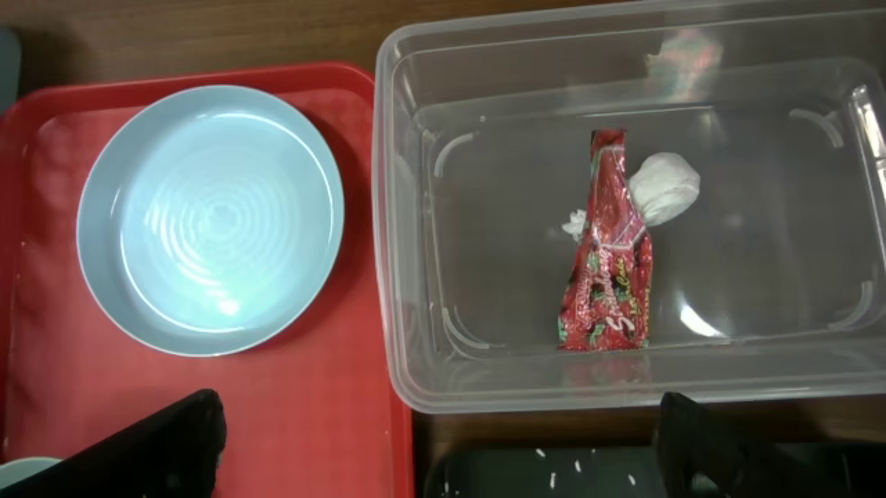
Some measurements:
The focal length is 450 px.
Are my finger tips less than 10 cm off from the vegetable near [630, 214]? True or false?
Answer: No vegetable in view.
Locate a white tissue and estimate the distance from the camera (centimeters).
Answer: [665, 187], 26.8 cm
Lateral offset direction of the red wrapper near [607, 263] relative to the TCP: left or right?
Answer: Right.
